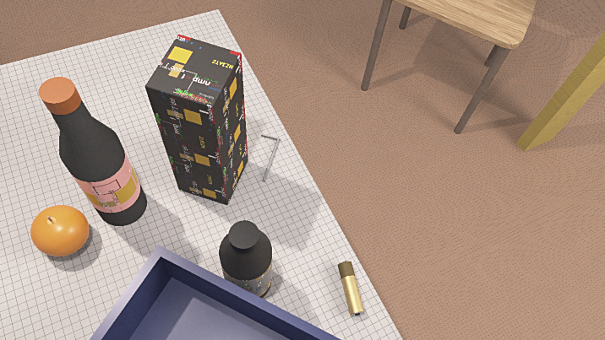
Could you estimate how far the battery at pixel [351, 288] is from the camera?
59.2 cm
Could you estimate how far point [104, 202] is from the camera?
57.7 cm
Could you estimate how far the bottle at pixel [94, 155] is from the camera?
50.8 cm
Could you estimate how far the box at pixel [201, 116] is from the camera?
49.6 cm
